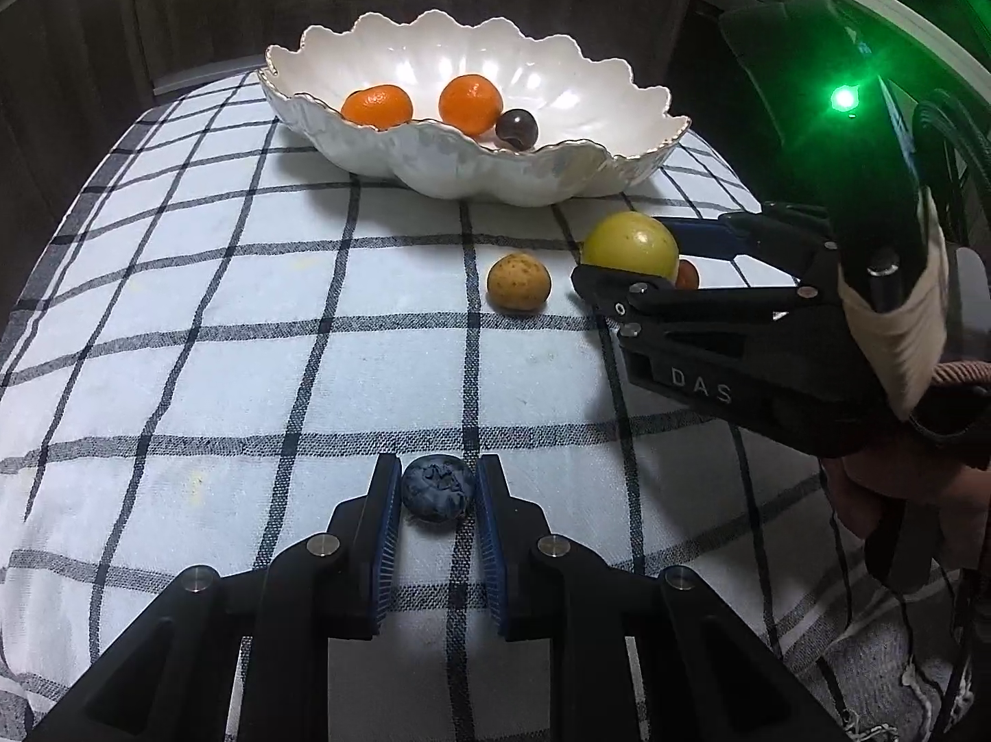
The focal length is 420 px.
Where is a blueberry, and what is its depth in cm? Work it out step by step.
Location: (436, 486)
Endpoints: (438, 454), (438, 522)
Span in pixels = 522 - 454 = 68 px
Actual span ≈ 1.9 cm
Depth = focal length * actual span / span in pixels = 420 * 1.9 / 68 = 11.7 cm
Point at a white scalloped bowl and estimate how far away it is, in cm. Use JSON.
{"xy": [607, 133], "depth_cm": 26.9}
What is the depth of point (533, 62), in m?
0.31
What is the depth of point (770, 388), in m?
0.08
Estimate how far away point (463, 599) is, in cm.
11.5
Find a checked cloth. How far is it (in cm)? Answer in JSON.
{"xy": [238, 318], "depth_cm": 16.9}
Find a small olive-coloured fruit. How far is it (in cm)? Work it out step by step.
Location: (520, 281)
Endpoints: (487, 281), (551, 281)
Span in pixels = 551 - 487 = 64 px
Actual span ≈ 2.7 cm
Depth = focal length * actual span / span in pixels = 420 * 2.7 / 64 = 17.7 cm
